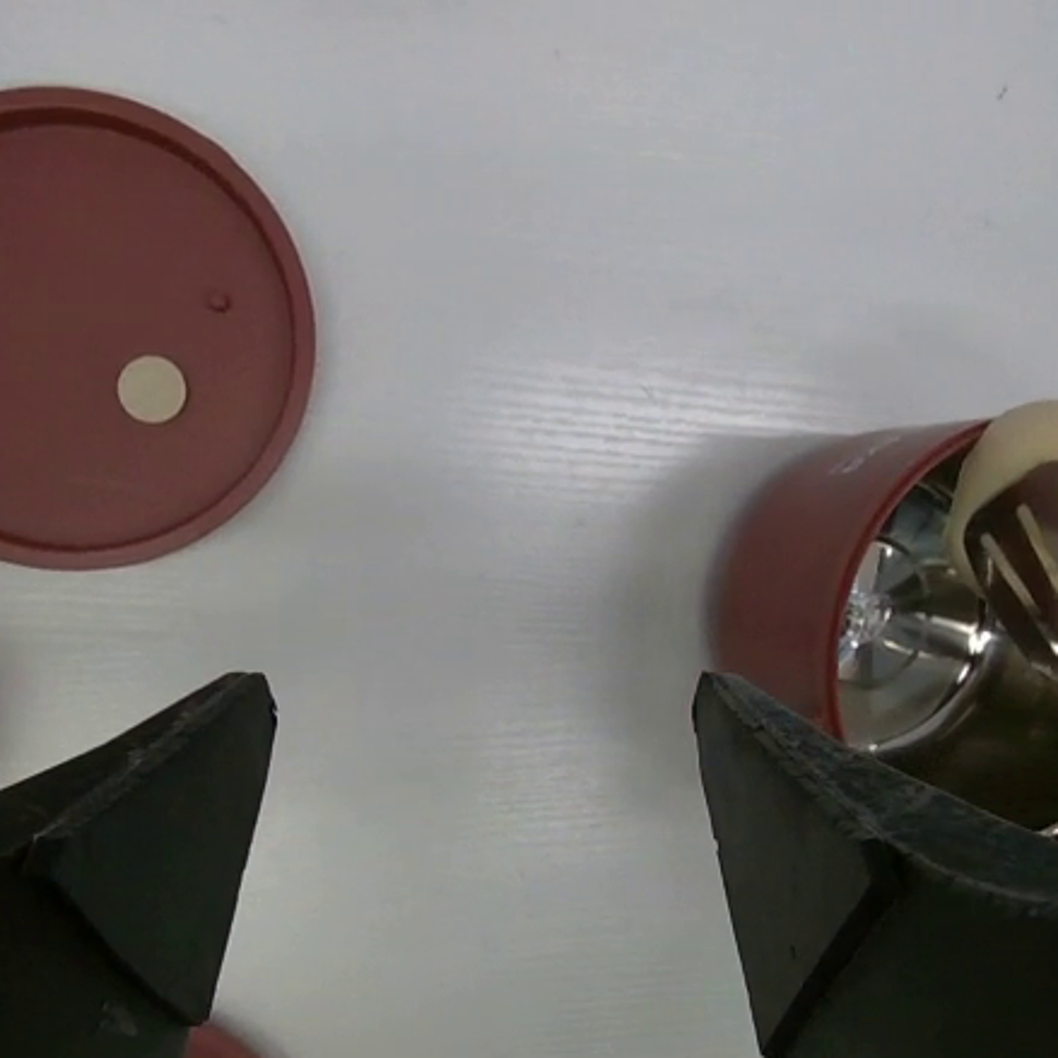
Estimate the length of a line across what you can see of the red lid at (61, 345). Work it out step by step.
Actual span: about 14.3 cm
Edge pixels: (61, 90), (61, 567)
Span in pixels = 567 - 90 = 477 px
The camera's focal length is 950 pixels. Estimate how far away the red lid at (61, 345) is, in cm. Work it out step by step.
Depth = focal length * actual span / span in pixels = 950 * 14.3 / 477 = 28.5 cm
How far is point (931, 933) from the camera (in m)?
0.069
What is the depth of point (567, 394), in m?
0.339
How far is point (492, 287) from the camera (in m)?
0.328
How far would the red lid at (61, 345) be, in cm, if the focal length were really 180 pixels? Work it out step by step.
Depth = focal length * actual span / span in pixels = 180 * 14.3 / 477 = 5.4 cm
